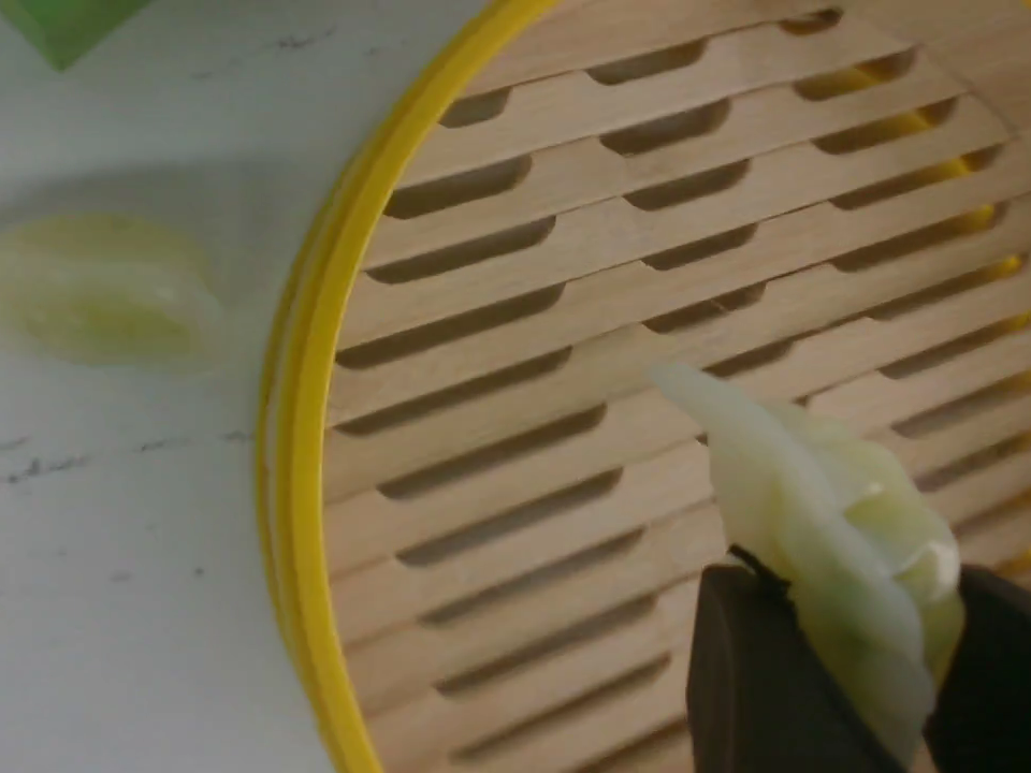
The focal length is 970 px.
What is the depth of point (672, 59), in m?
0.220
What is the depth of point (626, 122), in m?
0.215
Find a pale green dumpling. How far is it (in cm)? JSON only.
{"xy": [827, 513], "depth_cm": 10.7}
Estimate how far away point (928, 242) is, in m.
0.236
